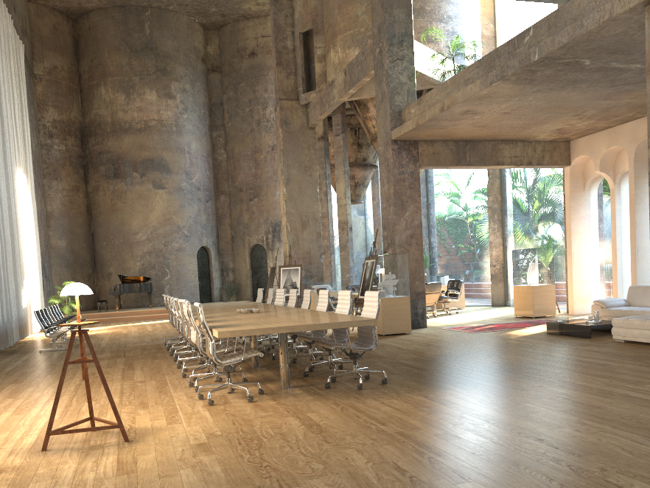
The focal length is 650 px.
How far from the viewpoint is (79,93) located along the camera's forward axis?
86.1 feet

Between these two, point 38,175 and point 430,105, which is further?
point 38,175

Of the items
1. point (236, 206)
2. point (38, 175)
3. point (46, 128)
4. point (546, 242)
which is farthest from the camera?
point (546, 242)

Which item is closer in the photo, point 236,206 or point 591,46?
point 591,46

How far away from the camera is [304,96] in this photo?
65.3ft

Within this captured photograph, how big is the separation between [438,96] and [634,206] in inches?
178

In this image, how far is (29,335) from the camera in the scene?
53.5 ft

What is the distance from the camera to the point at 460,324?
13.6 meters

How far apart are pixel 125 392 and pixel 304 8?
1522cm

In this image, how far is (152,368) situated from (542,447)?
651cm

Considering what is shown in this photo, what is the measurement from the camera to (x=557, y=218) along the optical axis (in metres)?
37.4

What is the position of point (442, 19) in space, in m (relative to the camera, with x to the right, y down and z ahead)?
(2.95, -5.57, 16.93)

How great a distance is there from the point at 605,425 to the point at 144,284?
20.6 meters

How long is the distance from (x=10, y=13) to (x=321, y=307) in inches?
637

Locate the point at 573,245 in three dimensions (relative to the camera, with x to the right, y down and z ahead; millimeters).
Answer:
(5580, 31, 14561)

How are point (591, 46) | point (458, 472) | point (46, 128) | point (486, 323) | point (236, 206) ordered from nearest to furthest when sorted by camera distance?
point (458, 472), point (591, 46), point (486, 323), point (46, 128), point (236, 206)

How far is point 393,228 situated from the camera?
43.8 feet

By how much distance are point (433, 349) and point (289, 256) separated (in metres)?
9.13

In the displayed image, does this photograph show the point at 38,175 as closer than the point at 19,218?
No

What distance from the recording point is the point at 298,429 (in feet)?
16.8

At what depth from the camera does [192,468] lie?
418 centimetres

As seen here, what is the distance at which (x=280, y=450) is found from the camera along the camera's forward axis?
4496 mm

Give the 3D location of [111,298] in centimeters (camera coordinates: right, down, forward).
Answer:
(-827, 214, 2513)
